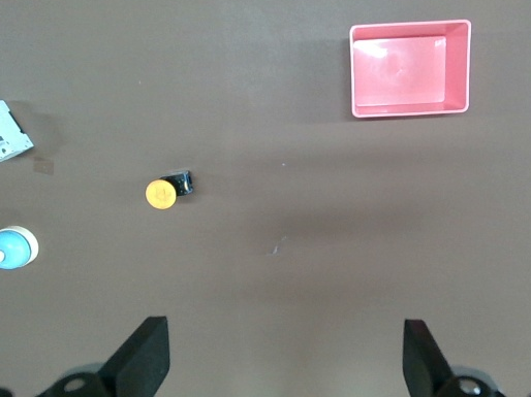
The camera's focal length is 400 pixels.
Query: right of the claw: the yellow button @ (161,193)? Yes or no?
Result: no
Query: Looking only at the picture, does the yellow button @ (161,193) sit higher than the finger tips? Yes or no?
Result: yes
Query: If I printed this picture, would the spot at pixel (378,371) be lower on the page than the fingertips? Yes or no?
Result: yes
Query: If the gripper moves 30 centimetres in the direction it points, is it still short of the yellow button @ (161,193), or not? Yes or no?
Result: yes
